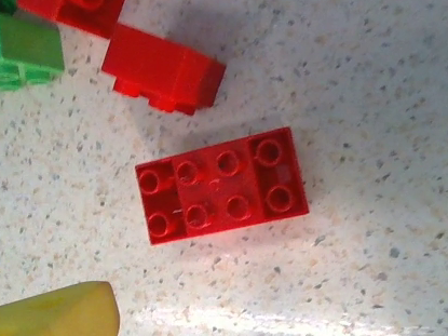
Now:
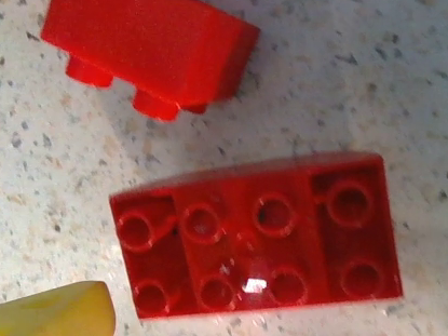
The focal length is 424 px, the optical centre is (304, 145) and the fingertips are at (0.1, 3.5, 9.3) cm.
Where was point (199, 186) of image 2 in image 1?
[186, 154]
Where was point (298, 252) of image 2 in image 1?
[243, 185]
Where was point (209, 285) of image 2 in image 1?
[192, 212]
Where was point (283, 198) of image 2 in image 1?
[232, 152]
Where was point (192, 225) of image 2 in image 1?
[182, 175]
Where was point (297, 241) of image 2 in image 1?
[242, 179]
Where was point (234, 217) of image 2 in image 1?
[206, 169]
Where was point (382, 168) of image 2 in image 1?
[291, 134]
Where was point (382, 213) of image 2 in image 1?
[290, 157]
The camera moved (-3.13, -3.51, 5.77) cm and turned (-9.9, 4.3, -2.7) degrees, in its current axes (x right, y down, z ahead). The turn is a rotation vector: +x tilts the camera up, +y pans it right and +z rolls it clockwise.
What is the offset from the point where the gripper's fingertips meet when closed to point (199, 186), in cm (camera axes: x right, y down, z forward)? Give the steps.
In image 1: (186, 154)
Lens distortion: small
Corrected for the turn = (186, 154) rotated by (9.9, -4.3, 2.7) degrees = (151, 73)
Shift in y = 73 - 186 = -113 px
Pixels from centre = 73 - 145 = -72 px
Depth = (focal length × move down - pixels from centre × move ahead) / shift = (424 × (-3.51) - (-72) × 5.77) / (-113) = (-1488.24 - (-415.44)) / (-113) = -1072.8 / (-113) = 9.5 cm
Right of the camera = (x - centre x) × depth / focal length = (199 - 304) × 9.5 / 424 = -2.4 cm
Down from the camera = (y - centre y) × depth / focal length = (186 - 145) × 9.5 / 424 = 0.9 cm
Offset = (right, down, depth) - fingertips = (-2.4, 0.9, 9.5) - (0.1, 3.5, 9.3) = (-2.5, -2.6, 0.2) cm
Is that point where the fingertips would close? no
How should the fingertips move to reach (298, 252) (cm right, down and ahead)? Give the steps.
In image 1: (243, 185)
Lens distortion: small
Corrected for the turn = (243, 185) rotated by (9.9, -4.3, 2.7) degrees = (210, 108)
Shift in y = 108 - 252 = -144 px
Pixels from centre = 108 - 145 = -37 px
Depth = (focal length × move down - pixels from centre × move ahead) / shift = (424 × (-3.51) - (-37) × 5.77) / (-144) = (-1488.24 - (-213.49)) / (-144) = -1274.75 / (-144) = 8.9 cm
Right of the camera = (x - centre x) × depth / focal length = (298 - 304) × 8.9 / 424 = -0.1 cm
Down from the camera = (y - centre y) × depth / focal length = (252 - 145) × 8.9 / 424 = 2.2 cm
Offset = (right, down, depth) - fingertips = (-0.1, 2.2, 8.9) - (0.1, 3.5, 9.3) = (-0.2, -1.3, -0.4) cm
Is that point where the fingertips would close? maybe
